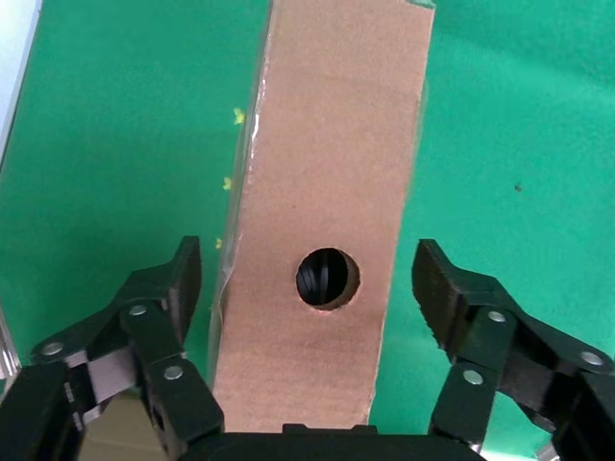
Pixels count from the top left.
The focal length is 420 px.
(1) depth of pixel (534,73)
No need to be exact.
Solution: 38 centimetres
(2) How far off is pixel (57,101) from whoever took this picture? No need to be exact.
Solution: 33 centimetres
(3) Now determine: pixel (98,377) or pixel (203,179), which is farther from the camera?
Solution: pixel (203,179)
